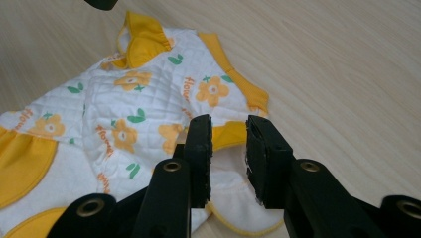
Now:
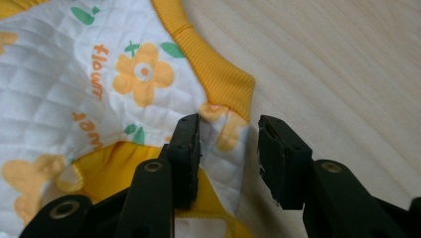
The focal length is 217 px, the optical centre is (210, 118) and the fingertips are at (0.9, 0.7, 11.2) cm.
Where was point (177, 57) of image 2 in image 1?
[230, 82]
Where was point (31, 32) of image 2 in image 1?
[154, 72]
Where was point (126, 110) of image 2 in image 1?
[202, 109]
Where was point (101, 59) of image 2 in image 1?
[190, 84]
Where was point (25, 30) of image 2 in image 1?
[152, 71]
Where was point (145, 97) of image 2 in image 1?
[213, 102]
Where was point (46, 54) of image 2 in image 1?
[162, 82]
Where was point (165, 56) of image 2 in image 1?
[224, 82]
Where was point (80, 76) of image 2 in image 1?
[177, 92]
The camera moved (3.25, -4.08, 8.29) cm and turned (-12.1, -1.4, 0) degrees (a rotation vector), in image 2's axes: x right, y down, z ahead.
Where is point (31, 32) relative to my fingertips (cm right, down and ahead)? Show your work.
Match in image 1: (154, 72)
Lens distortion: small
Without the rotation = (154, 72) rotated by (12.1, 1.4, 0) degrees = (156, 22)
Shift in x = 156 − 31 = 125 px
Pixels from centre = 156 − 210 = -54 px
Depth = (focal length × move right − pixels from centre × move ahead) ÷ shift = (217 × 3.25 − (-54) × 8.29) ÷ 125 = (705.25 − (-447.66)) ÷ 125 = 1152.91 ÷ 125 = 9.2 cm
Right of the camera = (x − centre x) × depth ÷ focal length = (31 − 210) × 9.2 ÷ 217 = -7.6 cm
Down from the camera = (y − centre y) × depth ÷ focal length = (32 − 118) × 9.2 ÷ 217 = -3.6 cm
From the fingertips = (right, down, depth) − fingertips = (-7.6, -3.6, 9.2) − (0.9, 0.7, 11.2) = (-8.5, -4.3, -2.0) cm
Would closing now pinch that exact spot? no
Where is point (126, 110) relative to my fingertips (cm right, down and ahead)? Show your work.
Match in image 1: (202, 109)
Lens distortion: small
Without the rotation = (202, 109) rotated by (12.1, 1.4, 0) degrees = (207, 62)
Shift in x = 207 − 126 = 81 px
Pixels from centre = 207 − 210 = -3 px
Depth = (focal length × move right − pixels from centre × move ahead) ÷ shift = (217 × 3.25 − (-3) × 8.29) ÷ 81 = (705.25 − (-24.87)) ÷ 81 = 730.12 ÷ 81 = 9.0 cm
Right of the camera = (x − centre x) × depth ÷ focal length = (126 − 210) × 9.0 ÷ 217 = -3.5 cm
Down from the camera = (y − centre y) × depth ÷ focal length = (110 − 118) × 9.0 ÷ 217 = -0.3 cm
From the fingertips = (right, down, depth) − fingertips = (-3.5, -0.3, 9.0) − (0.9, 0.7, 11.2) = (-4.4, -1.0, -2.2) cm
Would closing now pinch that exact spot? maybe
